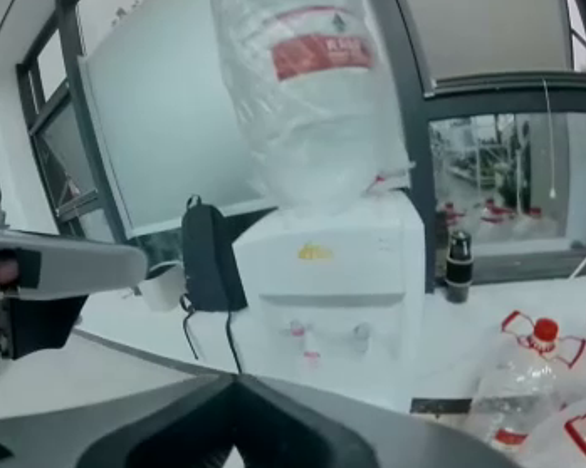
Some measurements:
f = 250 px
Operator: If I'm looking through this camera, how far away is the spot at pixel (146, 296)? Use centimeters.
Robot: About 112.3 centimeters.
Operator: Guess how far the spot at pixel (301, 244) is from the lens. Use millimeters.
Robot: About 383 millimeters.
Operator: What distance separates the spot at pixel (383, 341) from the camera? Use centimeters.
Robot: About 43.0 centimeters.
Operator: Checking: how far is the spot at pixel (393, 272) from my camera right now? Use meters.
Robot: About 0.359 meters.
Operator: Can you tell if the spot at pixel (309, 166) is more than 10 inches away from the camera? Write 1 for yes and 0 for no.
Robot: 1
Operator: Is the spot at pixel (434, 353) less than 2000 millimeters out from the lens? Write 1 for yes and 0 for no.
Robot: 1
